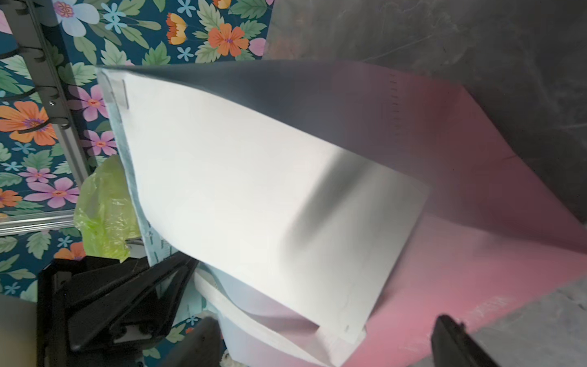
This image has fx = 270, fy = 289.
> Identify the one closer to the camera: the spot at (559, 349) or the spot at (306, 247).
spot at (306, 247)
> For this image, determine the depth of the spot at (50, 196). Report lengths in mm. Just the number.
835
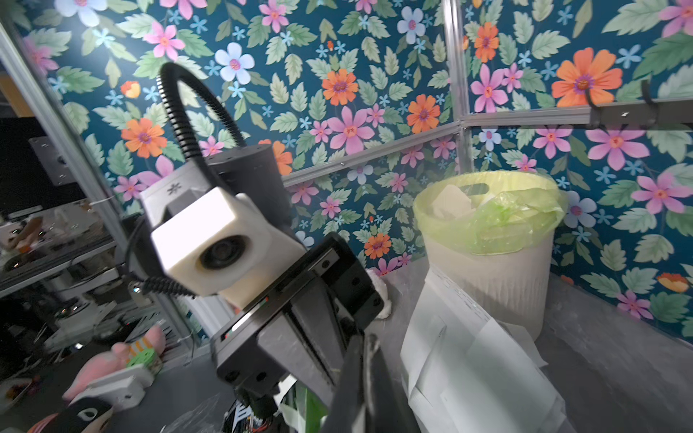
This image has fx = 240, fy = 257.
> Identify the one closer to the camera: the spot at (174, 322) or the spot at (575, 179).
spot at (575, 179)
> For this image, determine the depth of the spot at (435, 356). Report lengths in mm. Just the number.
361
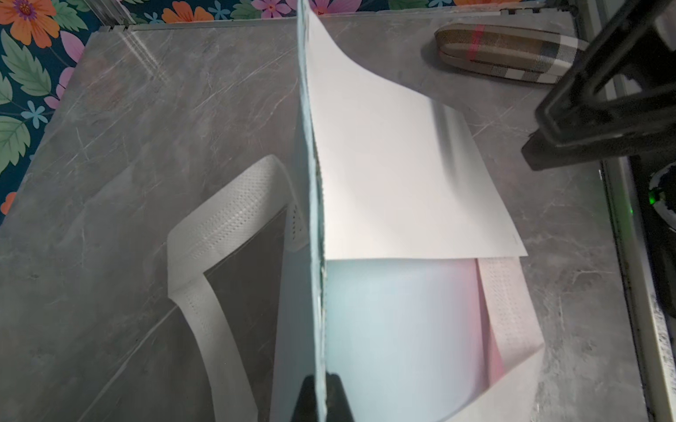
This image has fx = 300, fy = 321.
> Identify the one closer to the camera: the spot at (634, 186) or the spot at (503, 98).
spot at (634, 186)
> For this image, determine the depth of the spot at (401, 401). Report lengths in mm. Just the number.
113
